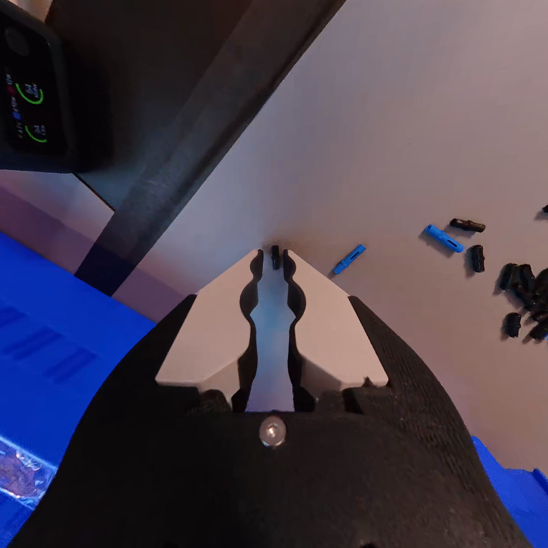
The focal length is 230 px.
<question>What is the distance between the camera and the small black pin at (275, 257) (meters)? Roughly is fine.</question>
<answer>Roughly 0.15 meters</answer>
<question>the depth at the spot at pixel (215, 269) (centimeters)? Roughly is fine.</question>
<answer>Roughly 17 centimeters</answer>
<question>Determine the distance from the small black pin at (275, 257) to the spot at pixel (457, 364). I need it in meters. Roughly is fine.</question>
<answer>Roughly 0.15 meters</answer>
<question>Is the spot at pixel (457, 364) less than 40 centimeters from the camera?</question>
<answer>Yes</answer>
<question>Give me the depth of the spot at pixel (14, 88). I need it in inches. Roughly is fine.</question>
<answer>Roughly 4 inches</answer>
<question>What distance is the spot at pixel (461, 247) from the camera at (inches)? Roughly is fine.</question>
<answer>Roughly 5 inches</answer>
